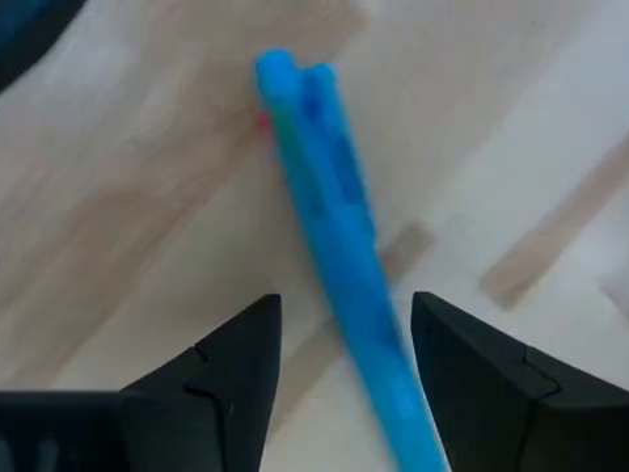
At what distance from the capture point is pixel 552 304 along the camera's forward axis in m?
0.13

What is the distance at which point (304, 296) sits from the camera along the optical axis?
0.11 metres

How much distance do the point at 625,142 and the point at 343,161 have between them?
88 mm

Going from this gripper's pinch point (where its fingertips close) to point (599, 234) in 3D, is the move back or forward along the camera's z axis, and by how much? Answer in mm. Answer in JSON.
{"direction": "forward", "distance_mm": 19}

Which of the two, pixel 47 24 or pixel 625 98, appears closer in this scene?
pixel 47 24

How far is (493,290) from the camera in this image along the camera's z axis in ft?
0.41

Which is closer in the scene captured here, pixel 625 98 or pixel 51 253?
pixel 51 253

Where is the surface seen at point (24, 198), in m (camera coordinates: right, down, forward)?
(-0.065, -0.008, 0.094)

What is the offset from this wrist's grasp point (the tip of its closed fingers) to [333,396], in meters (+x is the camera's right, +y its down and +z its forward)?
(-0.004, 0.026, 0.011)

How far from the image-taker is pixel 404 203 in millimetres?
113

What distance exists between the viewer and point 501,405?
0.07 meters

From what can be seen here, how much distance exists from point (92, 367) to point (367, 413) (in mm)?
76

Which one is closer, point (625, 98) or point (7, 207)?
point (7, 207)

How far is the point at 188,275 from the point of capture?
0.10 metres

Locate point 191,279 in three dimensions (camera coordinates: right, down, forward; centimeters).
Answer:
(-3.1, 1.1, 10.5)

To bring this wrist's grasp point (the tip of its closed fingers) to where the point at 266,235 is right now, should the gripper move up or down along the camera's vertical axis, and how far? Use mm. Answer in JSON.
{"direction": "up", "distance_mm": 20}

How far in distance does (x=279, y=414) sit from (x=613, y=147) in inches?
4.84

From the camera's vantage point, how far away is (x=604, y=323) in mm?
136

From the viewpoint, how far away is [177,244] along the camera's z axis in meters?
0.10

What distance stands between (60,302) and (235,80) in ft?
0.22

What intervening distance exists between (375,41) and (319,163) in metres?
0.03

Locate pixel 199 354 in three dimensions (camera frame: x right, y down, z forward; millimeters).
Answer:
(-19, 20, 71)

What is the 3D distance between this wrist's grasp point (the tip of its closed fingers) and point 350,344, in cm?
0.9

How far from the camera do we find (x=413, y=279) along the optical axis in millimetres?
118

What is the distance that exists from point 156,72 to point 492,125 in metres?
0.09
